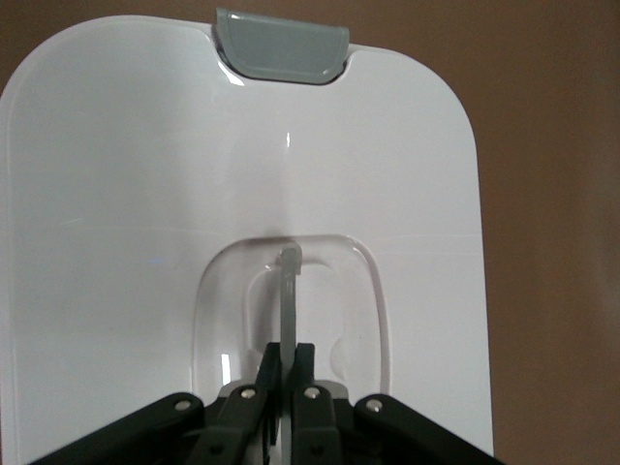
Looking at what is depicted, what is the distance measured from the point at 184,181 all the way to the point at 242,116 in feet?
0.134

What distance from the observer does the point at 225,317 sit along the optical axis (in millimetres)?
175

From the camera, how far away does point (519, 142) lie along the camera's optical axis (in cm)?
42.2

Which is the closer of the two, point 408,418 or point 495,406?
point 408,418

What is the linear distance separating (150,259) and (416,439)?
0.127m

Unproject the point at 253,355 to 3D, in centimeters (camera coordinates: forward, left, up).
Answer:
(17.4, 2.8, -5.5)

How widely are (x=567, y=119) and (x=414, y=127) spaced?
1.183 ft

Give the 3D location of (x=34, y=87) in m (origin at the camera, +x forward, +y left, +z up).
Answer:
(0.149, 0.112, 0.060)

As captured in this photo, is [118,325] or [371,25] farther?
[371,25]

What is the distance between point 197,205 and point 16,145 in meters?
0.072

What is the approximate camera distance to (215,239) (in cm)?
17.3

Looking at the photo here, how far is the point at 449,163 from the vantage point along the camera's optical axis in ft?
0.678

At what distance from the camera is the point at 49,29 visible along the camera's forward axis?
280 mm

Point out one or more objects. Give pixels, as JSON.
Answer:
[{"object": "clear handle", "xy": [289, 292]}]

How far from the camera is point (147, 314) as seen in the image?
0.535 ft

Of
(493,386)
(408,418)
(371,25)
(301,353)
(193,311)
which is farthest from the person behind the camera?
(493,386)

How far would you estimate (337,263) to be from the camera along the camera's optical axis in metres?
0.191

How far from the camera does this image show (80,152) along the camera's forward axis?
0.508 ft
